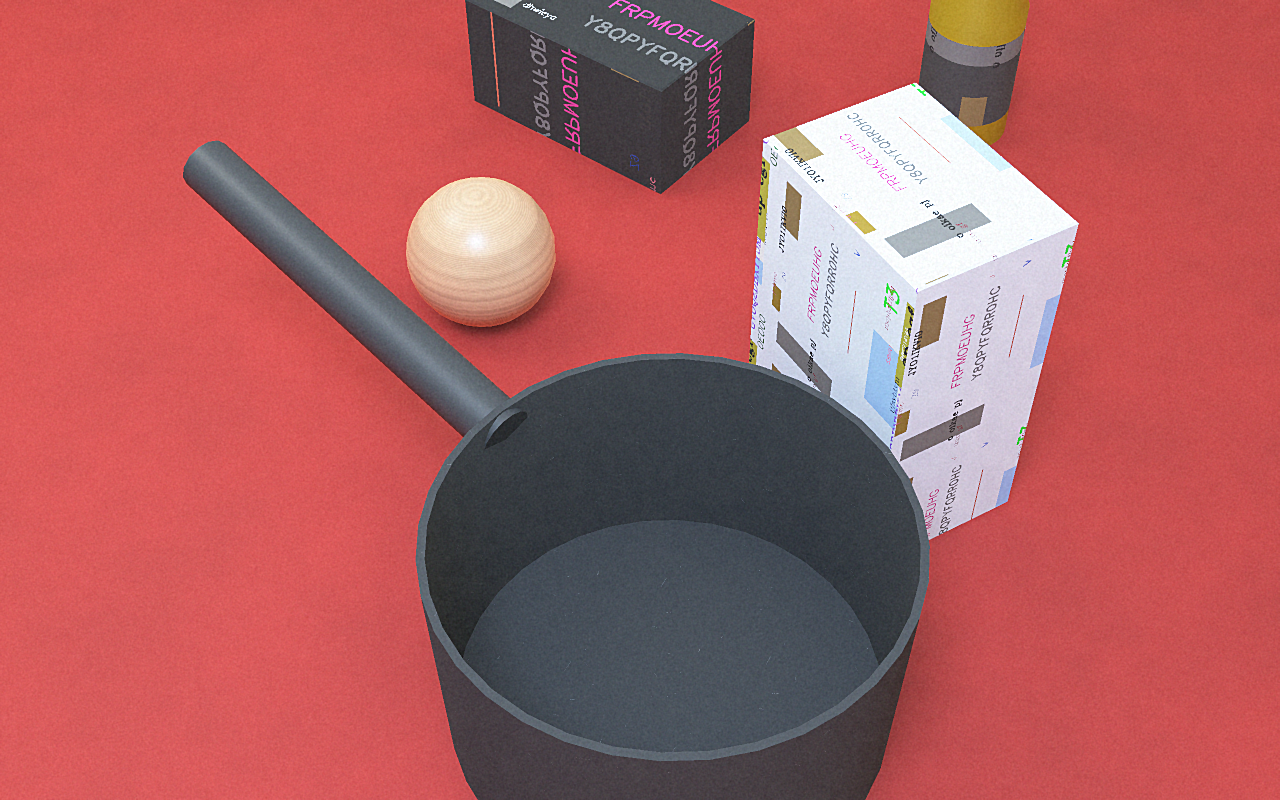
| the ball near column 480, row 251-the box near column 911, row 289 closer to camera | The box. |
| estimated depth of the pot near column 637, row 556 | 0.645 m. |
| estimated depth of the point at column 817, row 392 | 0.581 m. |
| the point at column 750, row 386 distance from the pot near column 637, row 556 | 0.094 m. |
